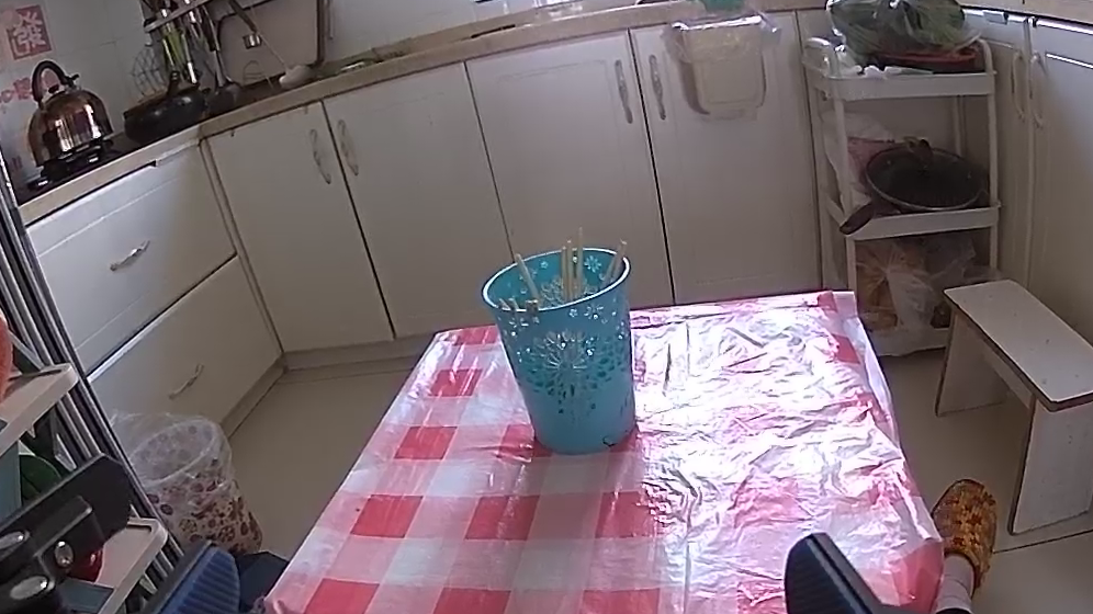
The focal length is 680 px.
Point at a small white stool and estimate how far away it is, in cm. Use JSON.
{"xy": [1009, 343], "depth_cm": 84.8}
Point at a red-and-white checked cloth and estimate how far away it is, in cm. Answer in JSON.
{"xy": [509, 606], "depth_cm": 47.1}
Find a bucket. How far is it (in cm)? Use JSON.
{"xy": [570, 353], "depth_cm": 56.4}
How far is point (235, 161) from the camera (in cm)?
162.8
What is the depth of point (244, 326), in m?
1.766
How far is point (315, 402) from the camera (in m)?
1.774
